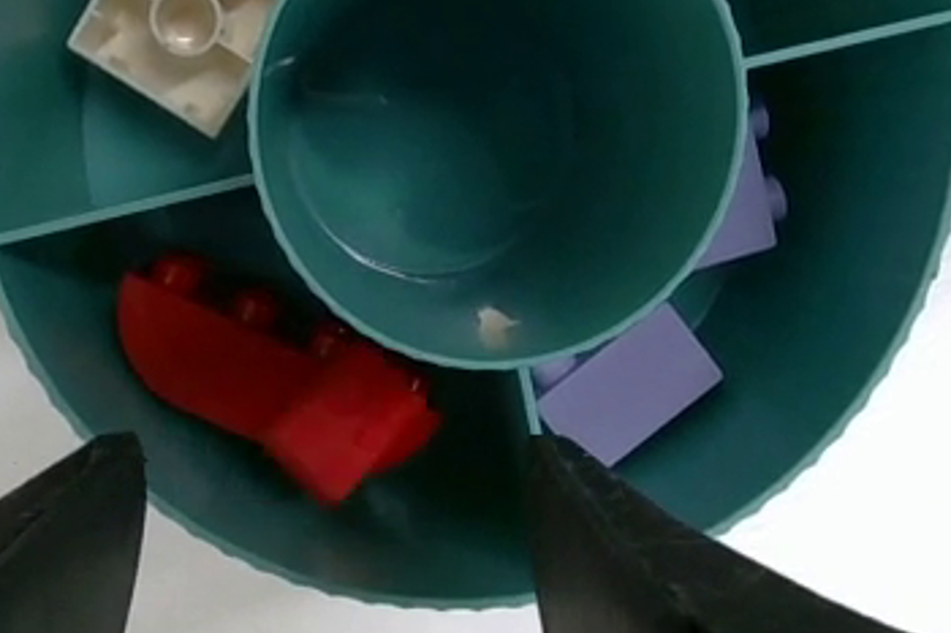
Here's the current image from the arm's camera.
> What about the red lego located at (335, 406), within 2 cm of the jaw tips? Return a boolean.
false
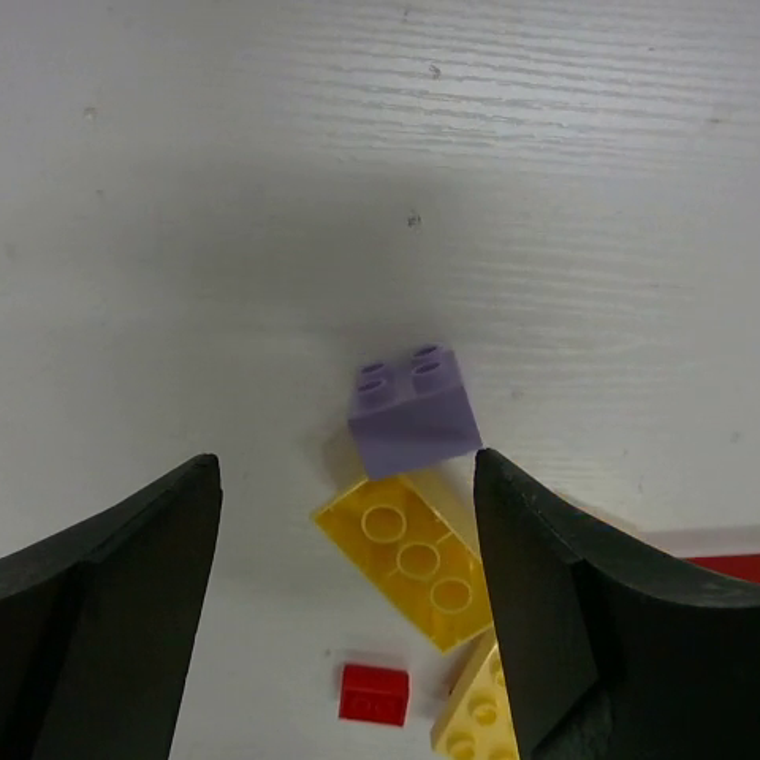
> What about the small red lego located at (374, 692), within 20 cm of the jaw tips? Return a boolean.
true
